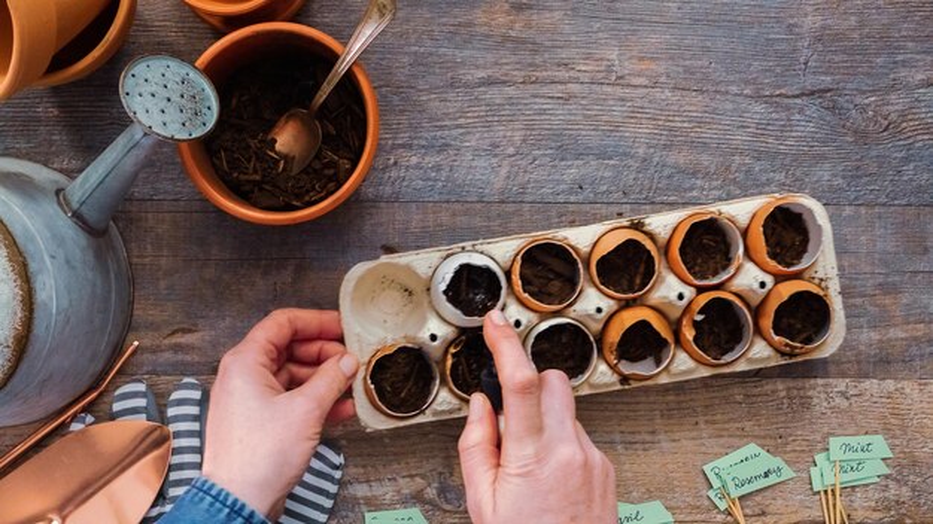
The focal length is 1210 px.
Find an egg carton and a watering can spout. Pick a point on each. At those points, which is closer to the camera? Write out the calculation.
Egg carton: pixel (421, 325), depth ≈ 73.2 cm
Watering can spout: pixel (154, 118), depth ≈ 63.4 cm
Compare the depths: 63.4 < 73.2
Closer to the camera: watering can spout
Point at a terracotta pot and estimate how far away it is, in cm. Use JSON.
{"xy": [249, 54], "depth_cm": 71.9}
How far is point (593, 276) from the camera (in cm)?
72.4
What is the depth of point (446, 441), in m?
0.782
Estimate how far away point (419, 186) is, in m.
0.774
